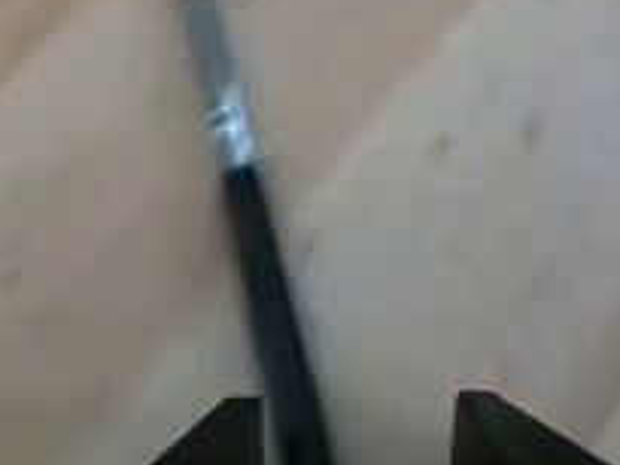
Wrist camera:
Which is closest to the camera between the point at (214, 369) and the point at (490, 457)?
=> point at (490, 457)
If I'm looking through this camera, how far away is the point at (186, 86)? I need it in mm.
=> 142
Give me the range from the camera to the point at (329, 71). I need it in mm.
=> 142
